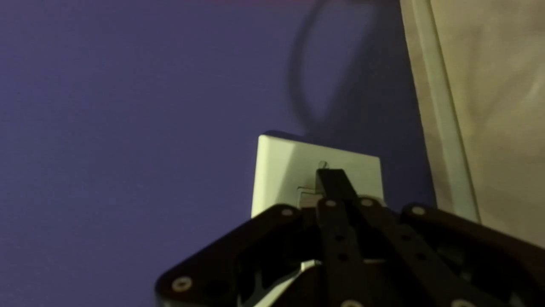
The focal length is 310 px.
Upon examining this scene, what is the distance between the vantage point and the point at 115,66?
17.1cm

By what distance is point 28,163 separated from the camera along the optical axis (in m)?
0.146

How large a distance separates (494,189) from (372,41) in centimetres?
13.3

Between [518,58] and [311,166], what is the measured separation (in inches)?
5.38

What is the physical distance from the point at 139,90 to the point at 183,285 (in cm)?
12.2

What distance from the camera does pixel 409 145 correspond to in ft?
0.709

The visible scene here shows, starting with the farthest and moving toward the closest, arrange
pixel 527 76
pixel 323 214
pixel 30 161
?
pixel 527 76 > pixel 30 161 > pixel 323 214

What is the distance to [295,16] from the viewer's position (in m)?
0.223

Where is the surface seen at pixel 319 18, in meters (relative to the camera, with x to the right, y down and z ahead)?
(0.033, -0.100, 0.230)

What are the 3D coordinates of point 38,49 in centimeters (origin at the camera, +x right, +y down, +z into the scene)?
(-12.2, -5.5, 16.2)

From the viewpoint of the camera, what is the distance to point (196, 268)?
9.1cm

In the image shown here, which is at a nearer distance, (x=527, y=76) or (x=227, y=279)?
(x=227, y=279)

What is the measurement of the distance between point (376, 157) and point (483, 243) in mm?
105

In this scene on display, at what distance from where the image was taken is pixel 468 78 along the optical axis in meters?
0.208

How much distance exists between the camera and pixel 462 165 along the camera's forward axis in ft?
0.650

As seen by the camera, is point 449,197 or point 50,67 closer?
point 50,67

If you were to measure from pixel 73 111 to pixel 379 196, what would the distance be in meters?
0.176

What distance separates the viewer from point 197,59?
188mm

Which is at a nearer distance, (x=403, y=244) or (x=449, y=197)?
(x=403, y=244)

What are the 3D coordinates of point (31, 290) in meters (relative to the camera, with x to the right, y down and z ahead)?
(-0.103, 0.057, 0.132)

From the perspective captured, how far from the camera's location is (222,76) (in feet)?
0.622

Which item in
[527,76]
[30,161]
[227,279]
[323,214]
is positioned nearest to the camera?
[227,279]

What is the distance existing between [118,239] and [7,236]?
0.144 feet
